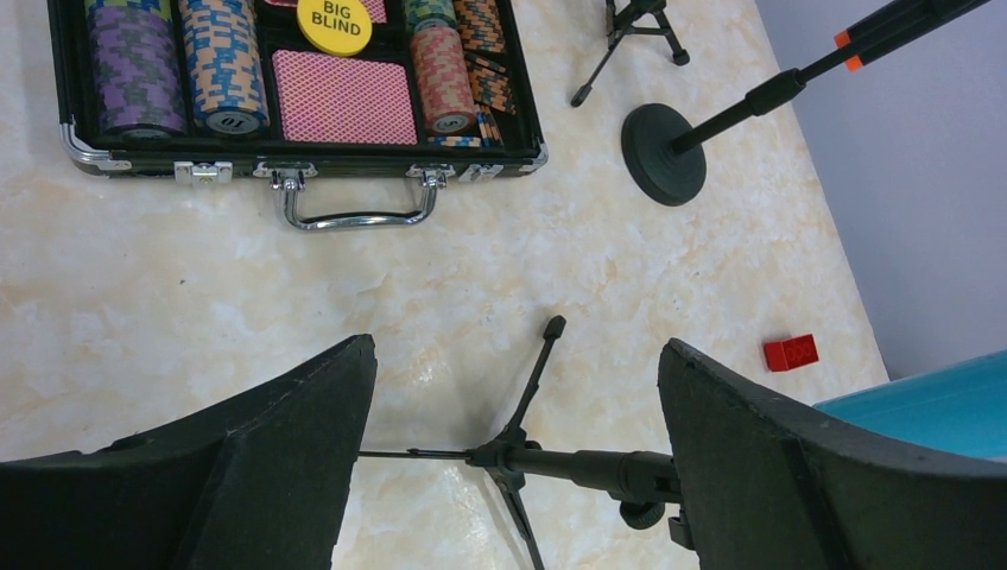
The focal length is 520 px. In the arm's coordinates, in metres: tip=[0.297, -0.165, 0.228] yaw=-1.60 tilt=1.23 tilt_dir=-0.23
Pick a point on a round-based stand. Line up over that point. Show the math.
Round-based stand: pixel (669, 175)
Spot straight below the gripper: (345, 404)
Offset right in the image ≈ 0.290 m
Offset up in the image ≈ 0.235 m
Image right, in the arm's axes = (cos(yaw), sin(yaw)) = (cos(-1.60), sin(-1.60)) = (-0.029, -1.000)
Image up, in the arm's axes = (-sin(yaw), cos(yaw)) = (1.000, -0.029)
Move = offset right × image right + offset up × image up = 0.290 × (-0.029, -1.000) + 0.235 × (1.000, -0.029) = (0.227, -0.297) m
Target = tip + move = (0.297, -0.165) + (0.227, -0.297) = (0.524, -0.462) m
Distance to move = √(0.227² + (-0.297)²) = 0.374 m
Lined up before moving (within 0.02 m)? 0.374 ≥ 0.02, so no
